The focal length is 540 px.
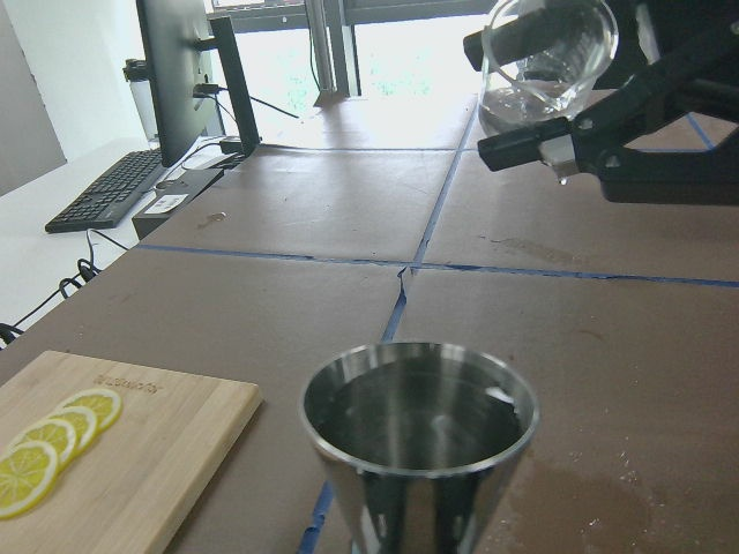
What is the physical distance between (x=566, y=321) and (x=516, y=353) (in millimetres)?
70

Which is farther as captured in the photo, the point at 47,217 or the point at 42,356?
the point at 47,217

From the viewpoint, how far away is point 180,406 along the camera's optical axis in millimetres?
442

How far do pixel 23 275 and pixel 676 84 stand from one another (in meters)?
1.013

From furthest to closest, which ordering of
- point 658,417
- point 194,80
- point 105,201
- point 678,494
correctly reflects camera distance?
point 105,201 > point 194,80 > point 658,417 > point 678,494

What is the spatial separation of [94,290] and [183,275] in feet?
0.350

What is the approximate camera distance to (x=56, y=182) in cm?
131.5

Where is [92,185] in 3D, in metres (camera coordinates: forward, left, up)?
(1.224, 0.632, 0.217)

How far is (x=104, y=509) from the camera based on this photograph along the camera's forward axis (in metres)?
0.364

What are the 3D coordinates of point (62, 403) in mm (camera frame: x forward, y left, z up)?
(453, 260, -104)

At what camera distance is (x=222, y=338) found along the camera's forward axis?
1.793 feet

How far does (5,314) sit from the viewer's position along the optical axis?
81.5 cm

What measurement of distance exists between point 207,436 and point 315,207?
45.8 cm

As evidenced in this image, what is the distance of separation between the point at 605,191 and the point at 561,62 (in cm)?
5.7

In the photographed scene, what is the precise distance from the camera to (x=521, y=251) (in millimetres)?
636

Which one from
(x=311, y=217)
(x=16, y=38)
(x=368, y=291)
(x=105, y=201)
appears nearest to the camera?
(x=368, y=291)

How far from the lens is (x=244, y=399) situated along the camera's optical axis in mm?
443

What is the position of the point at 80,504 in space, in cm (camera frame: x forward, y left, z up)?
(36.8, 19.9, -15.5)

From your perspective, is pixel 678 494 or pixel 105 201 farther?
pixel 105 201

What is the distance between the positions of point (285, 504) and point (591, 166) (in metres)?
0.297

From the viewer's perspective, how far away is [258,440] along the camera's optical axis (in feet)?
1.399

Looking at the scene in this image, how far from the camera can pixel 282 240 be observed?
2.361 feet
